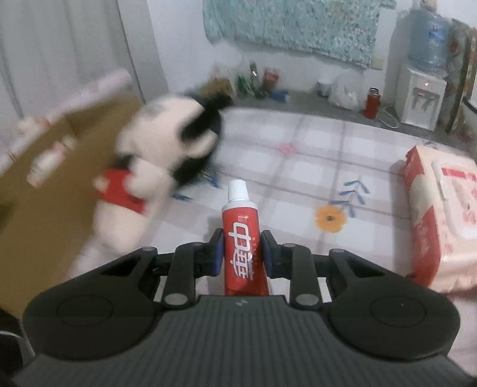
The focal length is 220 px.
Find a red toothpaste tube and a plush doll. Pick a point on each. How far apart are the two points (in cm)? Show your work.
Red toothpaste tube: at (246, 277), depth ≈ 11.0 cm
Plush doll: at (176, 124), depth ≈ 22.4 cm
Offset across the image ≈ 13.4 cm
Depth offset = 22.4 - 11.0 = 11.4 cm
Distance = √(offset across the image² + depth offset²) = √(13.4² + 11.4²) = 17.6 cm
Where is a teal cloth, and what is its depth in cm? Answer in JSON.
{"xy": [340, 30], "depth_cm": 111.2}
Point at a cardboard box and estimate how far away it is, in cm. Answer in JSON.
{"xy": [62, 229], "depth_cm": 21.1}
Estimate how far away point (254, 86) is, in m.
1.554
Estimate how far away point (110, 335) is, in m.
0.036
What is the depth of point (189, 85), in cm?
145.0
